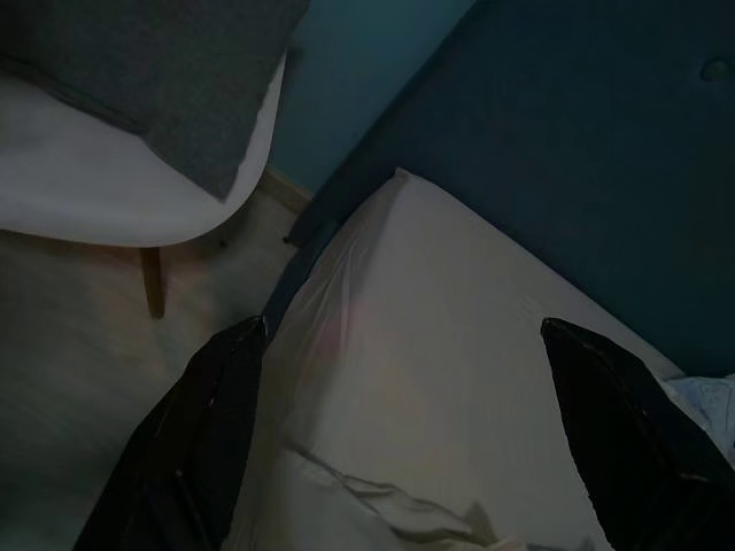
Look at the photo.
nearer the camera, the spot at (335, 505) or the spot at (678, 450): The spot at (678, 450)
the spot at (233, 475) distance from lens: 3.4 in
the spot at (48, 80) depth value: 16.1 in
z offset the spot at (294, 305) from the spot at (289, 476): 10.9 in
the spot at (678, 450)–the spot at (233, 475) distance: 2.9 in
